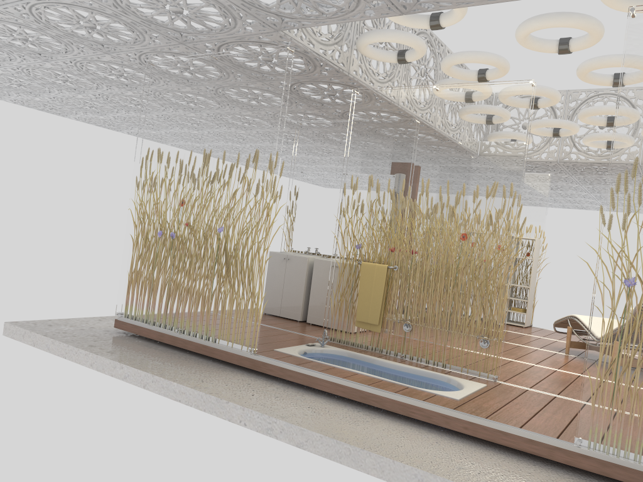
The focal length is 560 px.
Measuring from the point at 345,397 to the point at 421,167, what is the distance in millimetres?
2268

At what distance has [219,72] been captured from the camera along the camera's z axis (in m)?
5.05

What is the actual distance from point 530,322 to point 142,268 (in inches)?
263

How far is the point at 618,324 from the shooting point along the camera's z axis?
10.5ft

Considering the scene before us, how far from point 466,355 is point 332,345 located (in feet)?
4.30

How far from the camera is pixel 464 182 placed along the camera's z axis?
5.03 m

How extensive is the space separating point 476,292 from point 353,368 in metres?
1.27

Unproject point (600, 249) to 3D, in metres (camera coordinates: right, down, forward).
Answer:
(1.64, 0.05, 3.26)

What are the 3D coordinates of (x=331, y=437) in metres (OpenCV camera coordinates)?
(0.06, 1.20, 3.41)

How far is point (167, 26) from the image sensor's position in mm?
5110

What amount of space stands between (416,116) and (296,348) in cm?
247

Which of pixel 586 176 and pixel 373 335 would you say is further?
pixel 586 176

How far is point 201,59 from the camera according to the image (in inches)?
204

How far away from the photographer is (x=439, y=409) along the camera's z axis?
375cm

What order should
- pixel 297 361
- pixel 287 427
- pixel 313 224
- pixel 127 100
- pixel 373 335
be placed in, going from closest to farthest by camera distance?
1. pixel 287 427
2. pixel 297 361
3. pixel 373 335
4. pixel 313 224
5. pixel 127 100

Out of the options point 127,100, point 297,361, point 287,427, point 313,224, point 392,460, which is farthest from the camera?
point 127,100

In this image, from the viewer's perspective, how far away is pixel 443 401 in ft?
12.8

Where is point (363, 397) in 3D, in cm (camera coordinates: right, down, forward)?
(31, 114, 406)

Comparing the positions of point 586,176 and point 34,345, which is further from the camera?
point 586,176

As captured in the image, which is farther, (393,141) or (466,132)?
(393,141)

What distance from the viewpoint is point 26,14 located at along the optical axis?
526 centimetres

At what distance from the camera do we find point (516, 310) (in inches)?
366

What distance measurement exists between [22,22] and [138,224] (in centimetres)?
230
